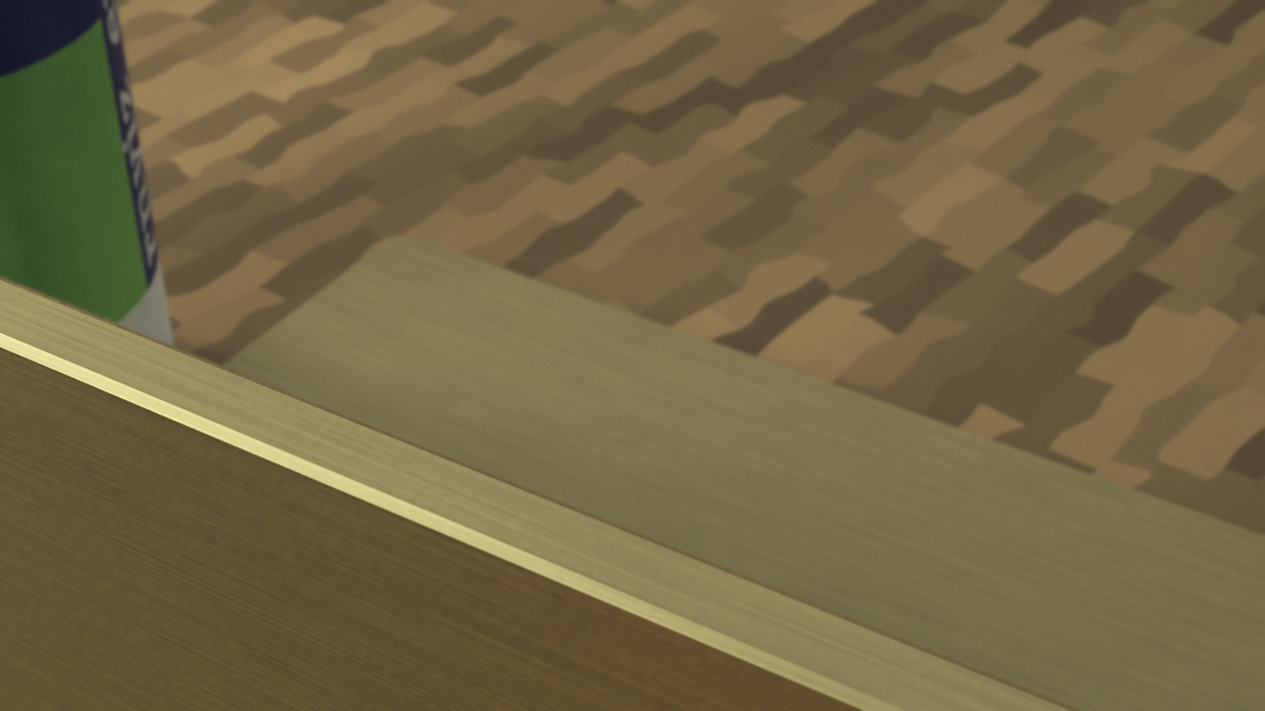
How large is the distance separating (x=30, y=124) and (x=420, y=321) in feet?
0.418

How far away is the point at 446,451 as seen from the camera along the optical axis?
551mm

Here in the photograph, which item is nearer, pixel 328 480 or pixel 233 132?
pixel 328 480

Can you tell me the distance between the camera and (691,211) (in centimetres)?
65.9

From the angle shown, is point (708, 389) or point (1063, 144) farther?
point (1063, 144)

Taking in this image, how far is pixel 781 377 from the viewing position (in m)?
0.573

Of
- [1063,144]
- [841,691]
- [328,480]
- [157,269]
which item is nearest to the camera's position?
[841,691]

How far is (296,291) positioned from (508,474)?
0.117 m

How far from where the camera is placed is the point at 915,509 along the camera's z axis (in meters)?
0.530

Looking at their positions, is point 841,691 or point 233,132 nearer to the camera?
point 841,691

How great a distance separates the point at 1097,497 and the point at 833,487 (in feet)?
0.201

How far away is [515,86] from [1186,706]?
0.330m

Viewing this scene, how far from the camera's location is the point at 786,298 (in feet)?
2.042

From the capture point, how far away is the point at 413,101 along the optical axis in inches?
28.17

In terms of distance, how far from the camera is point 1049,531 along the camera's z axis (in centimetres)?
52.2

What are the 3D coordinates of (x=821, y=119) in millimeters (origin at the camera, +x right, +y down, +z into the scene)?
(58, -72, 701)

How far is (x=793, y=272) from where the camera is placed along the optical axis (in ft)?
2.077

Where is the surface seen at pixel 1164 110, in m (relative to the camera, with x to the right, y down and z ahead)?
(0.164, -0.076, 0.702)

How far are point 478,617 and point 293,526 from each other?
23 millimetres

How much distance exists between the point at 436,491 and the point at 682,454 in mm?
334

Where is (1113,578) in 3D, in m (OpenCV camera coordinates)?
(0.107, 0.050, 0.509)

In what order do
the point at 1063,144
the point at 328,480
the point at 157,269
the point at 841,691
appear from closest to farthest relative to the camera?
the point at 841,691
the point at 328,480
the point at 157,269
the point at 1063,144

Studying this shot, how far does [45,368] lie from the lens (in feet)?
0.777
